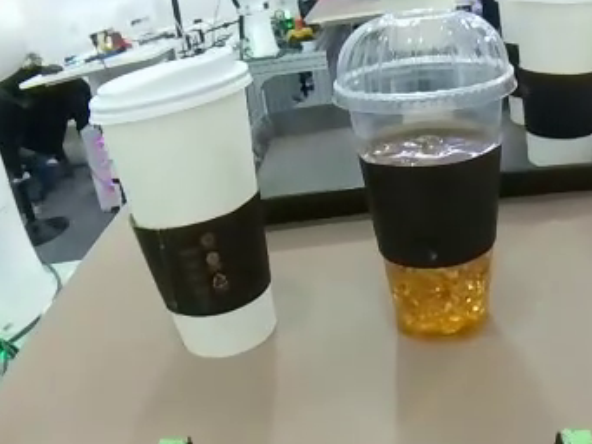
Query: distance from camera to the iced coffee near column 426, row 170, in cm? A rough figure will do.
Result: roughly 29 cm
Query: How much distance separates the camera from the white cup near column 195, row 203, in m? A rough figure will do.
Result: roughly 0.32 m
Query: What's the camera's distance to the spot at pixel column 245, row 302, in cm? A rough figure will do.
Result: roughly 36 cm
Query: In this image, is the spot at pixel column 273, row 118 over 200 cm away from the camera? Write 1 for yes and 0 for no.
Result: 0
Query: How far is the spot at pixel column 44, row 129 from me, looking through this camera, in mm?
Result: roughly 3089 mm
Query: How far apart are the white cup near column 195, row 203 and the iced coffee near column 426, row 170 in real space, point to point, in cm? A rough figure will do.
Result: roughly 12 cm
